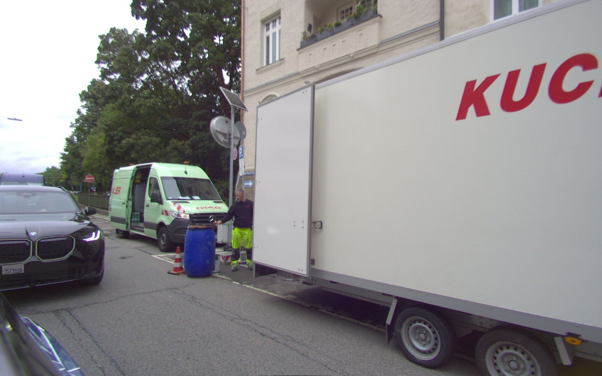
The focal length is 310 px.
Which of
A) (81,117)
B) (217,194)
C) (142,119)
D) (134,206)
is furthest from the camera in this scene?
(81,117)

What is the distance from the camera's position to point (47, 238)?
4425mm

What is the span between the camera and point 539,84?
2.28 meters

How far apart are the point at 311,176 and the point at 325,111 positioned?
0.79 meters

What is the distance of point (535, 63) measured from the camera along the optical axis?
230cm

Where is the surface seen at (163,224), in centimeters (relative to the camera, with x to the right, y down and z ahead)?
(-370, 103, 875)

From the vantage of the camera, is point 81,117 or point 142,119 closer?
point 142,119

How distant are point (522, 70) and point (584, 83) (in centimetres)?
38

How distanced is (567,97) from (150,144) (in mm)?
24619

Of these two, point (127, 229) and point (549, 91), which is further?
point (127, 229)

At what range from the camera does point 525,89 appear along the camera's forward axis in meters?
2.33

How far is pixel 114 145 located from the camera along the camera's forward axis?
23453 millimetres

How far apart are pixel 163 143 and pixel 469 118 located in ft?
85.9

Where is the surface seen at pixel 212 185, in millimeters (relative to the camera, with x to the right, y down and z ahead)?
(-2745, -61, 10218)

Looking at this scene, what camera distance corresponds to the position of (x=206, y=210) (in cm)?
858

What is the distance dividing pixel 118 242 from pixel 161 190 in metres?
3.02

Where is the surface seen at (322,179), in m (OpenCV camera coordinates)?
(0.31, -0.09, 3.70)

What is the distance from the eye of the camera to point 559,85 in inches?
86.1

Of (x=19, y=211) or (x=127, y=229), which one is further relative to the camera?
(x=127, y=229)

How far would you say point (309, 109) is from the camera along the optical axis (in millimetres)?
3710

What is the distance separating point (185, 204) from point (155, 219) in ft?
3.74

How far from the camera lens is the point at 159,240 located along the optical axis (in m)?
8.67

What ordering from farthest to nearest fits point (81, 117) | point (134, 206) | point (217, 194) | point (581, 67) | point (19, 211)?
1. point (81, 117)
2. point (134, 206)
3. point (217, 194)
4. point (19, 211)
5. point (581, 67)
